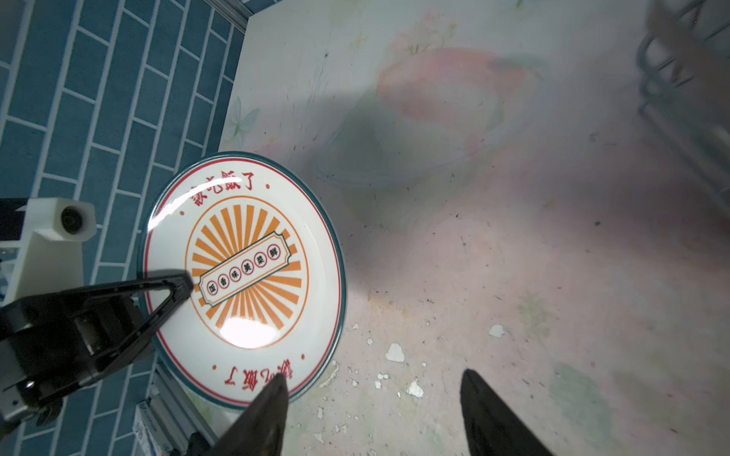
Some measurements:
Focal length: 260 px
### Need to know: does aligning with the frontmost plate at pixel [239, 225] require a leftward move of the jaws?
yep

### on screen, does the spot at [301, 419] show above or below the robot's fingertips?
below

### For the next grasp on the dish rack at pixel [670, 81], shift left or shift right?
right

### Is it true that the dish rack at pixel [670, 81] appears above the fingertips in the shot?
yep

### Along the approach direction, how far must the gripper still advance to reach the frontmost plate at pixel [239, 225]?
11.6 centimetres

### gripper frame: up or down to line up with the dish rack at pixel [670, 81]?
up

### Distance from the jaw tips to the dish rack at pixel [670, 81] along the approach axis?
14.1 centimetres

